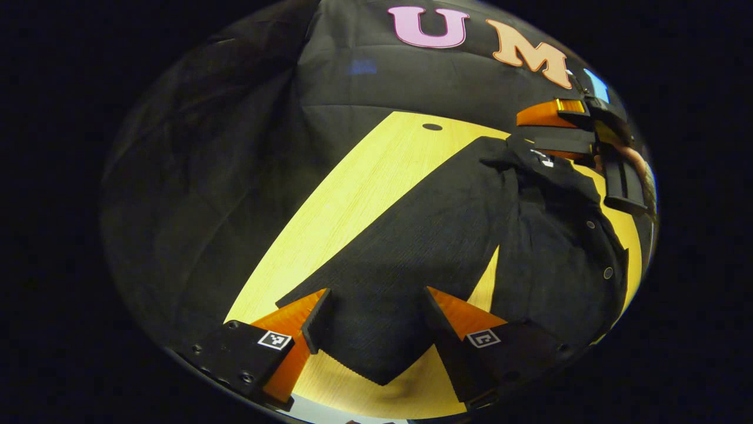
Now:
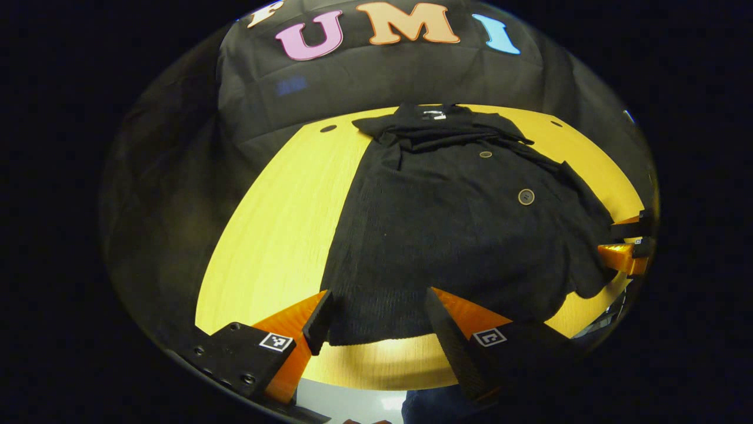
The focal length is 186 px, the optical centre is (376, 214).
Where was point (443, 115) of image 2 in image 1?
[551, 162]
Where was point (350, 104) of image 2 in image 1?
[447, 107]
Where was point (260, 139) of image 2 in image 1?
[331, 109]
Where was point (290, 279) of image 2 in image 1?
hidden
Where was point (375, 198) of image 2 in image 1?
[531, 249]
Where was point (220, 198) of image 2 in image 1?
[265, 160]
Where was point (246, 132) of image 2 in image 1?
[319, 97]
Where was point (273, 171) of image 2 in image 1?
[374, 155]
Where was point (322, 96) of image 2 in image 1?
[421, 88]
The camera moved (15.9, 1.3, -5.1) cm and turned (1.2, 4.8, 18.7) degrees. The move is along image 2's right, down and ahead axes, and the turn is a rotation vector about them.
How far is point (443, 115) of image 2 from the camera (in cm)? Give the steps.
In image 1: (551, 162)
Lens distortion: too large to triangulate
Depth ≈ 36.8 cm
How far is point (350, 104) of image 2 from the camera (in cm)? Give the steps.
In image 1: (447, 107)
Lens distortion: too large to triangulate
Depth ≈ 59.5 cm
